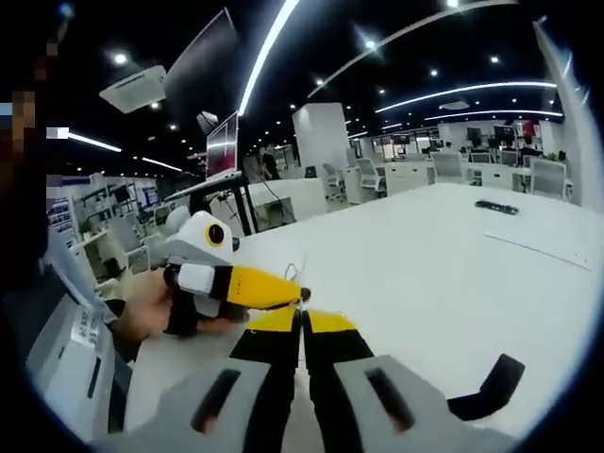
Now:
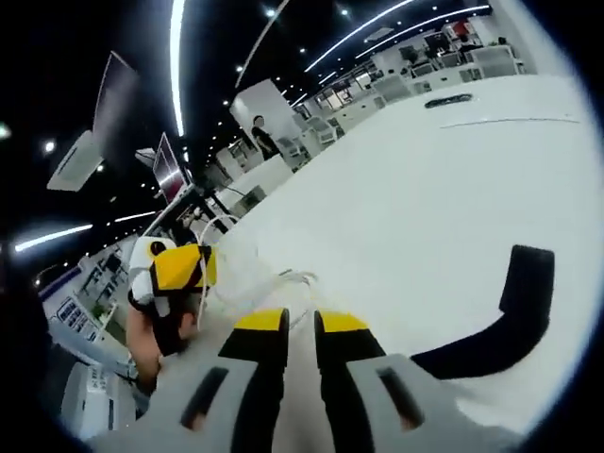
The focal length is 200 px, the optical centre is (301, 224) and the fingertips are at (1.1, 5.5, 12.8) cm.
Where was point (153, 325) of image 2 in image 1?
[173, 302]
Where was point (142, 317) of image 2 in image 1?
[165, 290]
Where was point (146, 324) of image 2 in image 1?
[165, 297]
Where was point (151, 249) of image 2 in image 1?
[209, 233]
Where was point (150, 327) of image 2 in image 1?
[168, 302]
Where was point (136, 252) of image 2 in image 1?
[192, 227]
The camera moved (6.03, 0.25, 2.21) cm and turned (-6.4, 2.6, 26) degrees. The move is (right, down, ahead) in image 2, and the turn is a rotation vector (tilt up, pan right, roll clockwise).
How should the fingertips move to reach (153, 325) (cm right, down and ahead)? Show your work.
In image 1: (173, 302)
Lens distortion: too large to triangulate
Depth ≈ 14.8 cm
Right of the camera ≈ -15.7 cm
Down from the camera ≈ 10.7 cm
Offset = (right, down, depth) − fingertips = (-15.7, 10.7, 14.8) − (1.1, 5.5, 12.8) = (-16.8, 5.2, 2.0) cm
Between the fingers? no
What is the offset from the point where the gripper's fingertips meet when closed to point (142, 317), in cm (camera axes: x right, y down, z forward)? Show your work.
In image 1: (165, 290)
Lens distortion: too large to triangulate
Depth ≈ 14.4 cm
Right of the camera ≈ -16.8 cm
Down from the camera ≈ 9.9 cm
Offset = (right, down, depth) − fingertips = (-16.8, 9.9, 14.4) − (1.1, 5.5, 12.8) = (-17.9, 4.4, 1.6) cm
Between the fingers? no
